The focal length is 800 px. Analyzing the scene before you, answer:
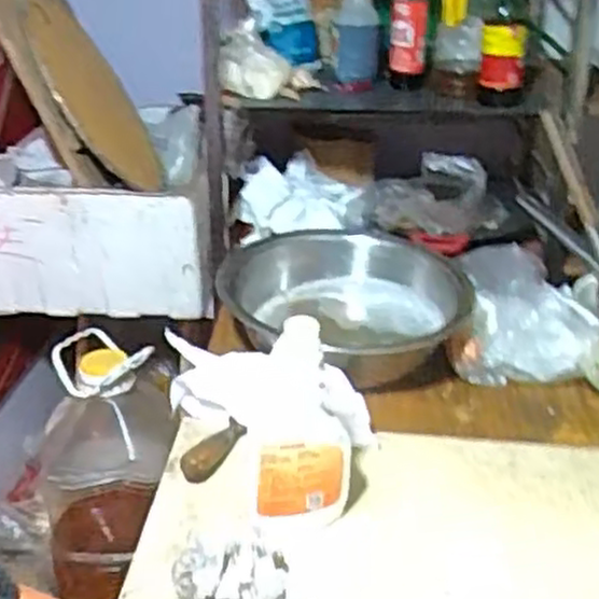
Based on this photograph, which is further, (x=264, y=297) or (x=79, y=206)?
(x=79, y=206)

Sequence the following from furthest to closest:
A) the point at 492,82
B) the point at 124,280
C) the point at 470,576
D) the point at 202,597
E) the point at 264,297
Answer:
the point at 124,280 → the point at 492,82 → the point at 264,297 → the point at 470,576 → the point at 202,597

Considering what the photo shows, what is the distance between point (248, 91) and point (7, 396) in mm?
860

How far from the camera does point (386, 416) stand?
97.8cm

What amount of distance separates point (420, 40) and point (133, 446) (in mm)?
919

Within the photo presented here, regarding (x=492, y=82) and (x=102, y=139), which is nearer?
(x=492, y=82)

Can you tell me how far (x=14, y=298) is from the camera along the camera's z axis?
1.58 metres

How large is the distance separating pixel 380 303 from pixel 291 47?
0.66 meters

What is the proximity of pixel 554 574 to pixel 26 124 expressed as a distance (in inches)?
53.59

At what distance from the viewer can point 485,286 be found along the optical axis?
106.8 centimetres

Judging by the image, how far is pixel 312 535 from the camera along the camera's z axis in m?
0.79

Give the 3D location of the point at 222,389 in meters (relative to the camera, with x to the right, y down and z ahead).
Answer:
(-0.088, 0.103, 0.938)

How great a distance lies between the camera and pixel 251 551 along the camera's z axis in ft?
2.26

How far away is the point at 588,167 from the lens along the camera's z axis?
2023 millimetres

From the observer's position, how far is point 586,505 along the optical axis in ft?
2.69

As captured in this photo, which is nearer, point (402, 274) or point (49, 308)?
point (402, 274)

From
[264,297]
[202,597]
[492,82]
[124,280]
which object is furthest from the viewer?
[124,280]

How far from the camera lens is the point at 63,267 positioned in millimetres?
1520

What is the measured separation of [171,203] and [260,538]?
83.2cm

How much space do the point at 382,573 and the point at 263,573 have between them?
136 millimetres

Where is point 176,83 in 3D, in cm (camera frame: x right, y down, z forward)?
(-30.5, -53.5, 196.9)

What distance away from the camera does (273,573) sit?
68.3cm

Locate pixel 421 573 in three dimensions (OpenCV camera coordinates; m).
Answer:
(0.114, 0.253, 0.755)
